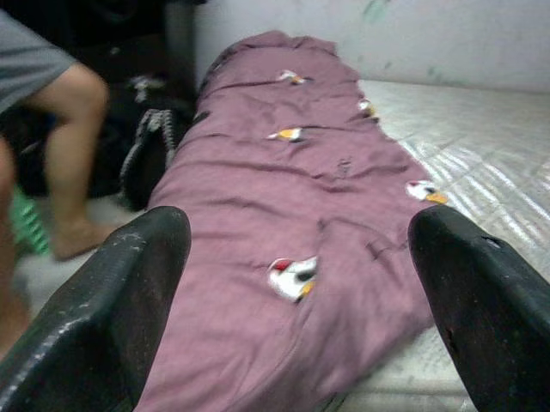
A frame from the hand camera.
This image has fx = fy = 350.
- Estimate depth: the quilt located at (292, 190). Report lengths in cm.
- 56.9 centimeters
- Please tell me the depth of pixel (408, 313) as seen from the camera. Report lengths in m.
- 0.325 meters
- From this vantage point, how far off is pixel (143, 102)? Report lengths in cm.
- 114.4 centimeters
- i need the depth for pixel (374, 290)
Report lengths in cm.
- 32.7 centimeters
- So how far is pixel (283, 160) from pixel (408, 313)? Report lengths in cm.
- 39.9 centimeters
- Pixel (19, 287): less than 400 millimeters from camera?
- no
